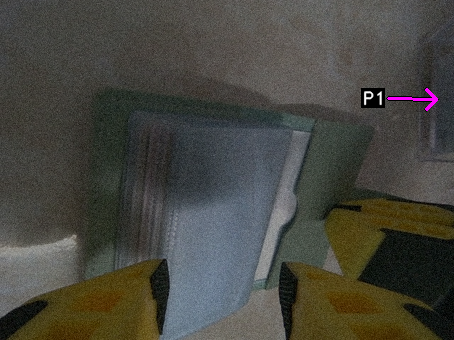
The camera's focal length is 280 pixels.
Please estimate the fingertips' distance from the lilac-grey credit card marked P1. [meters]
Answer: The gap is 0.20 m.
